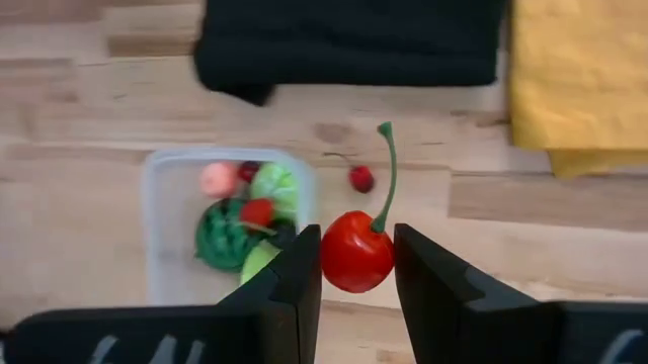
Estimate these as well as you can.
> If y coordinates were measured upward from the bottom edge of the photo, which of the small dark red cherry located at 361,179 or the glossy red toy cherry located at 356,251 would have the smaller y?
the glossy red toy cherry
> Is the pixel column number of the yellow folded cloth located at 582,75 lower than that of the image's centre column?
no
